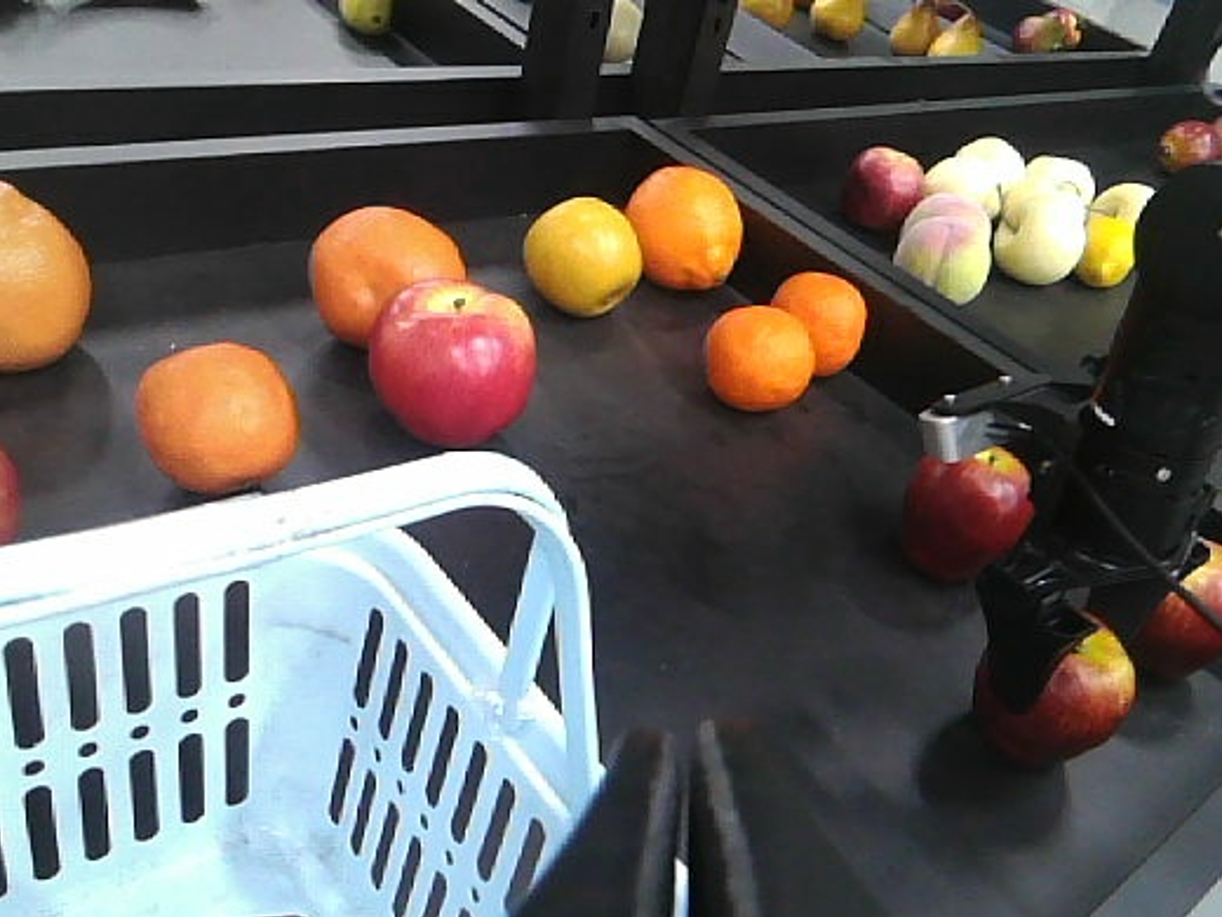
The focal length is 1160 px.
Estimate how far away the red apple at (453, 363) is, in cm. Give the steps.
True span: about 9.1 cm
Endpoints: (370, 363), (534, 363)
Span in pixels = 534 - 370 = 164 px
Distance from the camera = focal length * true span / span in pixels = 1160 * 9.1 / 164 = 64.4 cm
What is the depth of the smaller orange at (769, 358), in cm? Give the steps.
True span: about 7.3 cm
Endpoints: (706, 358), (814, 358)
Span in pixels = 814 - 706 = 108 px
Distance from the camera = focal length * true span / span in pixels = 1160 * 7.3 / 108 = 78.4 cm
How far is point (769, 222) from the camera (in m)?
0.908
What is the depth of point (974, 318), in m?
0.851
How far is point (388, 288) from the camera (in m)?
0.698
